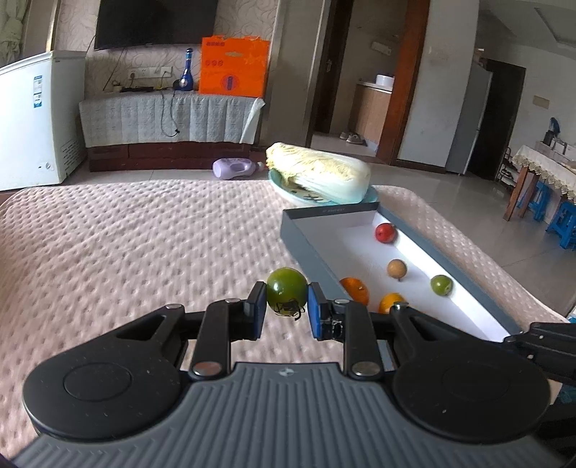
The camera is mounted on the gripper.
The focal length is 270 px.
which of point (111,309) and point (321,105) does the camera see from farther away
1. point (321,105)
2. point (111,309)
1
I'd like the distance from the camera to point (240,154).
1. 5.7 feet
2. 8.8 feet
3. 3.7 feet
1
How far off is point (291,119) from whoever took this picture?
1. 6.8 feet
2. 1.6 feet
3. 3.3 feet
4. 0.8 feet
1
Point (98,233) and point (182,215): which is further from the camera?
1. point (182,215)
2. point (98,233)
1
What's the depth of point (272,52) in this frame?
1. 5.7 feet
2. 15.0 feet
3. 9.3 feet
1
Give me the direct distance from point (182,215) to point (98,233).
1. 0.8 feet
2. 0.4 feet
2
